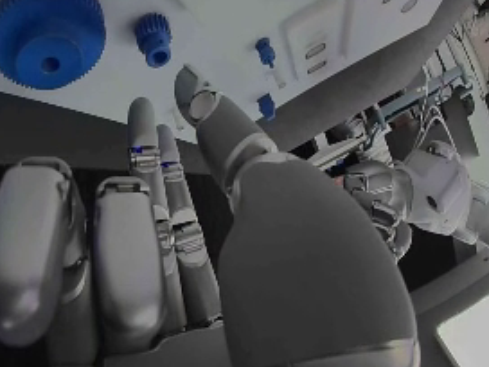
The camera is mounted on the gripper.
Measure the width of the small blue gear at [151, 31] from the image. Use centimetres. 1.9
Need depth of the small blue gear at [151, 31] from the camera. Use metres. 0.117
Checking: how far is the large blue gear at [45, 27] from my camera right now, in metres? 0.077
